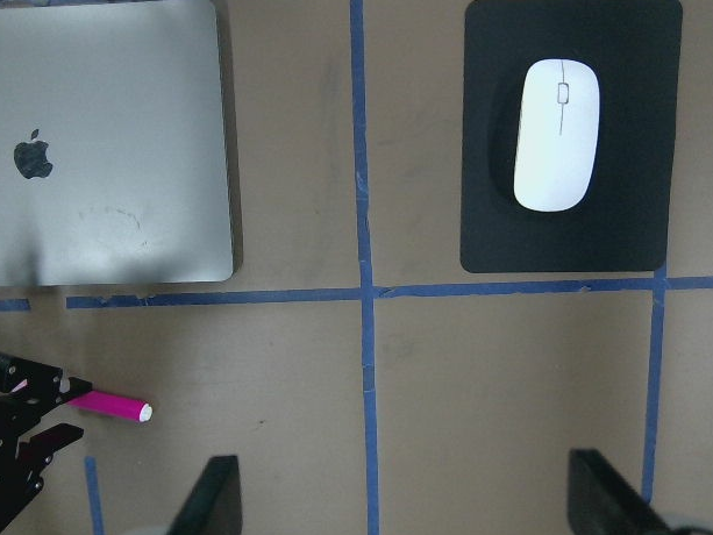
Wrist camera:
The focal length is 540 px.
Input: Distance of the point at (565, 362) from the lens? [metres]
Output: Approx. 0.449 metres.
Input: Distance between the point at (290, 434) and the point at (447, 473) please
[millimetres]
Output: Approx. 140 millimetres.
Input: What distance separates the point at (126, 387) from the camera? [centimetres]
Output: Approx. 46.2 centimetres.
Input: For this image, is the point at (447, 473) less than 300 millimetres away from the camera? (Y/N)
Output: N.
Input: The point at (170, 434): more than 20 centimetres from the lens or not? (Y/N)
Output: Y.
